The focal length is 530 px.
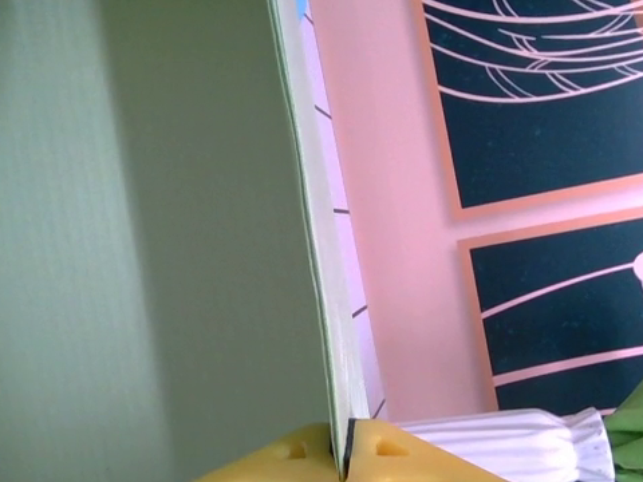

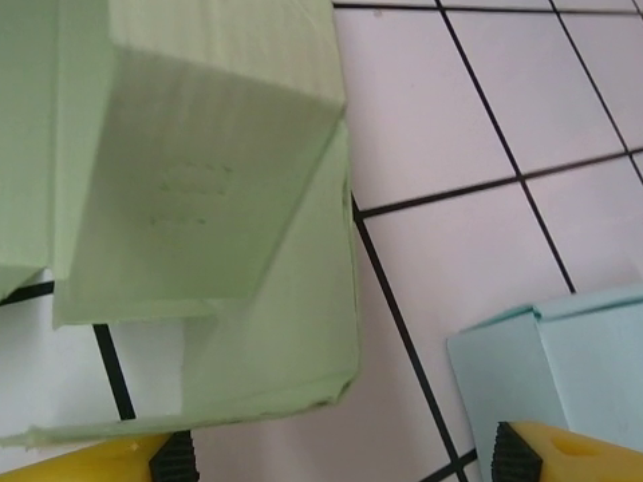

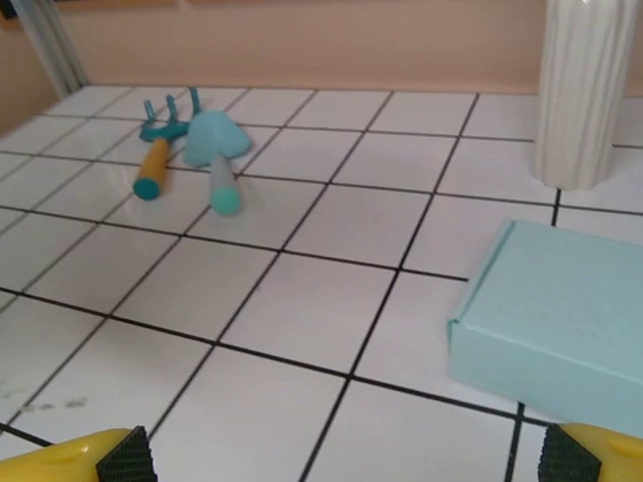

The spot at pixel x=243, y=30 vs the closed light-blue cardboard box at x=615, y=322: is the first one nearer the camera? no
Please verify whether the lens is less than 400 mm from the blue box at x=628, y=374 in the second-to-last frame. yes
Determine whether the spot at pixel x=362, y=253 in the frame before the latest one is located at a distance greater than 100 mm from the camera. yes
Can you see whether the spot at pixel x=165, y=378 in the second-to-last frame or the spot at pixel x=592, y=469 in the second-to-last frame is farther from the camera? spot at pixel x=165, y=378 in the second-to-last frame
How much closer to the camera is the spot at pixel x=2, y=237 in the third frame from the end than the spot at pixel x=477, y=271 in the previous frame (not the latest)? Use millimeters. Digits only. 61
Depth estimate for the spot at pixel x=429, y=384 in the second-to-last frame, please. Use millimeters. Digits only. 195
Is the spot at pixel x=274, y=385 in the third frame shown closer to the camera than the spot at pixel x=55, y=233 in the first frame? no
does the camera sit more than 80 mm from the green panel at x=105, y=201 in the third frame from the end yes
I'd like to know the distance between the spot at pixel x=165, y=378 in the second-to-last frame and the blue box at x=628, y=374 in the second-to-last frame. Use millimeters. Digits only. 157
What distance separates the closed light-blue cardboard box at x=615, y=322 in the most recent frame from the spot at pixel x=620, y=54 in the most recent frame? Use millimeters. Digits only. 198
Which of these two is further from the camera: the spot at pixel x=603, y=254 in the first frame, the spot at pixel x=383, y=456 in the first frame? spot at pixel x=603, y=254 in the first frame
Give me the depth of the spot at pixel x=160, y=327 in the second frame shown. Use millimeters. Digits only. 161
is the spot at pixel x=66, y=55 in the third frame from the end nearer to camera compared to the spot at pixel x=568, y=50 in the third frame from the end yes
